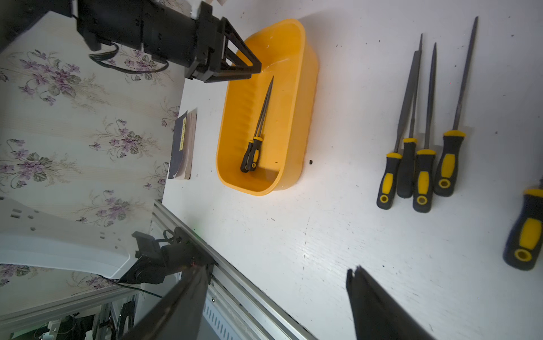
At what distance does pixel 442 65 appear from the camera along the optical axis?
205 mm

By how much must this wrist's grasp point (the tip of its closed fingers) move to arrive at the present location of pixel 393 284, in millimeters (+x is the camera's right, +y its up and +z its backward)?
(135, -68, -116)

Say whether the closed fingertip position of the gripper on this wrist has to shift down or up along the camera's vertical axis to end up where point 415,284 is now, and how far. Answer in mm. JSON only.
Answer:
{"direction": "down", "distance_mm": 63}

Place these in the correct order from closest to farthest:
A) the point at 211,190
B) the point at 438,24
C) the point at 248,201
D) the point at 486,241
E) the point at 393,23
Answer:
the point at 486,241
the point at 438,24
the point at 393,23
the point at 248,201
the point at 211,190

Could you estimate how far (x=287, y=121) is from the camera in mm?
329

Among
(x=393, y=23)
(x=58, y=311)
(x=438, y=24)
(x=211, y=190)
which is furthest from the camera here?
(x=58, y=311)

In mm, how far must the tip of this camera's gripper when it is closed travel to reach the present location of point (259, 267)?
266

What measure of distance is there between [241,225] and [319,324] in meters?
0.196

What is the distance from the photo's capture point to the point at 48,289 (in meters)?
0.516

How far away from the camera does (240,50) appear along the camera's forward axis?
29.4 cm

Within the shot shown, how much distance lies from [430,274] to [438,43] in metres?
0.230

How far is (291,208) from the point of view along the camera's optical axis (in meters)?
0.308

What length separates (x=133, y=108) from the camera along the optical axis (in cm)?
59.6

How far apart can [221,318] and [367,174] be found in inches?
14.90

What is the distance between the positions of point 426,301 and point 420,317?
0.017 meters

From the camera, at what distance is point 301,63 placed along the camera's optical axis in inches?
9.70

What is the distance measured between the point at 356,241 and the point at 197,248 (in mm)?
362

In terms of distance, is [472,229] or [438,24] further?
[438,24]

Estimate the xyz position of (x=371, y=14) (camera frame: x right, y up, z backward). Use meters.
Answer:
(0.136, 0.197, -0.260)

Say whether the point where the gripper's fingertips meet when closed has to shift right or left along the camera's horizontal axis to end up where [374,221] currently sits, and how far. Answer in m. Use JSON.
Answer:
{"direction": "right", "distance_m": 0.124}

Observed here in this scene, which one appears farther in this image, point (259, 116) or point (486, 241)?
point (259, 116)

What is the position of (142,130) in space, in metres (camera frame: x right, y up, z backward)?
(-0.421, 0.118, -0.622)

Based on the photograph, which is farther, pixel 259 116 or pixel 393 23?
pixel 259 116

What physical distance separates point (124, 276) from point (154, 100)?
1.640ft

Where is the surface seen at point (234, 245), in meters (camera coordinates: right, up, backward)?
(-0.076, -0.144, -0.385)

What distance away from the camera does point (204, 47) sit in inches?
9.44

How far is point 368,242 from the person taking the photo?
0.233 m
